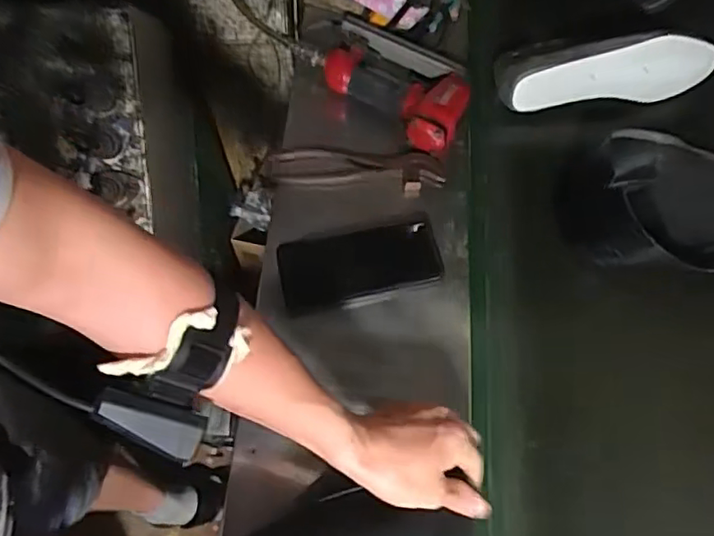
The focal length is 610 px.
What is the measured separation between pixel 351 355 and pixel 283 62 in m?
0.735

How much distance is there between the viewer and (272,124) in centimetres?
129.6

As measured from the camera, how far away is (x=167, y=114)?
99.2 cm

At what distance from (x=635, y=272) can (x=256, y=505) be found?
484mm

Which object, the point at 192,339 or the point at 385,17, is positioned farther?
the point at 385,17

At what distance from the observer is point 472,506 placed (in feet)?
1.597

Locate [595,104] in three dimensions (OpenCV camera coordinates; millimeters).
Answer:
(305, -209, 777)

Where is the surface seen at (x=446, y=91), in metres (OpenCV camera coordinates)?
(0.100, -0.198, 0.679)

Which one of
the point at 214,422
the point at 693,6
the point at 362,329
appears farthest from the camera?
the point at 214,422

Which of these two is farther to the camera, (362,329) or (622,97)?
(622,97)

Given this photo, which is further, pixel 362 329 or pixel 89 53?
pixel 89 53

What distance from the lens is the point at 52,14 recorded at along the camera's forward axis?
2.611 feet

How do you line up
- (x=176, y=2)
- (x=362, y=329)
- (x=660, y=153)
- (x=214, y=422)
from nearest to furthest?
(x=362, y=329), (x=660, y=153), (x=176, y=2), (x=214, y=422)

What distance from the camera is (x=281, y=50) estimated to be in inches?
44.51

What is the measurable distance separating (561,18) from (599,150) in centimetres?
39.5

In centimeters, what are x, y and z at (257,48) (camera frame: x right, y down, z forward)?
(-19.1, -42.1, 115.9)

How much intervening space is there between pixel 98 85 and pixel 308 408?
0.628 m

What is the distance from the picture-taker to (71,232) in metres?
0.336

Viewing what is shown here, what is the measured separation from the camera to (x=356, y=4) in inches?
34.49

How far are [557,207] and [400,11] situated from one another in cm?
35.8

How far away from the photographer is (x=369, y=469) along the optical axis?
437 millimetres

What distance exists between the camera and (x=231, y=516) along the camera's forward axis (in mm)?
656

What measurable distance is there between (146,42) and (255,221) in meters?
0.444
